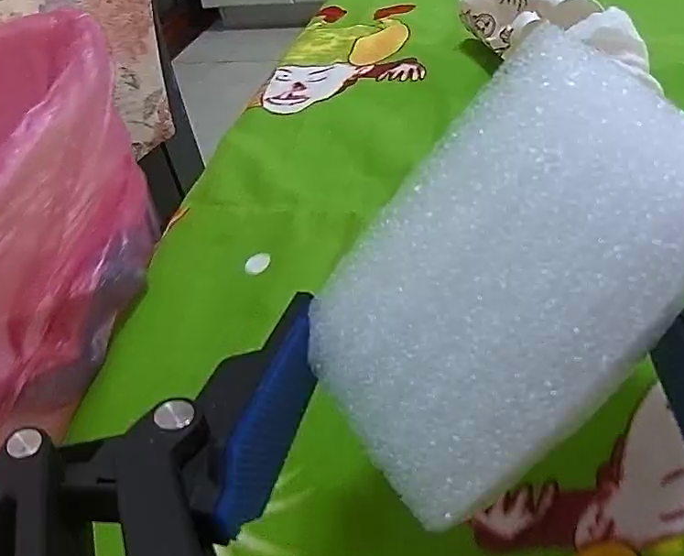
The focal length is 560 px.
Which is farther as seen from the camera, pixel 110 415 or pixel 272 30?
pixel 272 30

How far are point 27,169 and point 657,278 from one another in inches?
6.65

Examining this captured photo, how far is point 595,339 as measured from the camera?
7.9 centimetres

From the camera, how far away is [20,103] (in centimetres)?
29.0

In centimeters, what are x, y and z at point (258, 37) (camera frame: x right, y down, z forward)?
(-32.7, -82.7, 187.0)

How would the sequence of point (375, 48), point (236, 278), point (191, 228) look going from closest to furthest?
point (236, 278) → point (191, 228) → point (375, 48)

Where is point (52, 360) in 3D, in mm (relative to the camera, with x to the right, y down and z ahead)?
(-103, 33, 180)

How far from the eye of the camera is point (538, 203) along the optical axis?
0.279 ft

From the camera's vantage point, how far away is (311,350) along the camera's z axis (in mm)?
110

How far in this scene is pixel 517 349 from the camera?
8.5cm

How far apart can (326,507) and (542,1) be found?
0.239 m

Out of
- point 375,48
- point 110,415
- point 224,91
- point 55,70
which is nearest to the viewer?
point 110,415

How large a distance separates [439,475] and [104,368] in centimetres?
14.9

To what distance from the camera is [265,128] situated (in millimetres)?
282

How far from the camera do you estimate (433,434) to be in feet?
0.302

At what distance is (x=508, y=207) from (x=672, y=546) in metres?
0.108

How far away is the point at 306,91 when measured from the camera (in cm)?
30.2

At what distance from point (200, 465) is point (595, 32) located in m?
0.233

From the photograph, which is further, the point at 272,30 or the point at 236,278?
the point at 272,30

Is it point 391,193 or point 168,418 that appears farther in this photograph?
point 391,193

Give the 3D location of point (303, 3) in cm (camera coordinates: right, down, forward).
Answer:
(-16.6, -91.4, 176.6)

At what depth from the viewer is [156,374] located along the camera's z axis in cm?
19.4

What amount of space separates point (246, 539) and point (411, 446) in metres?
0.085
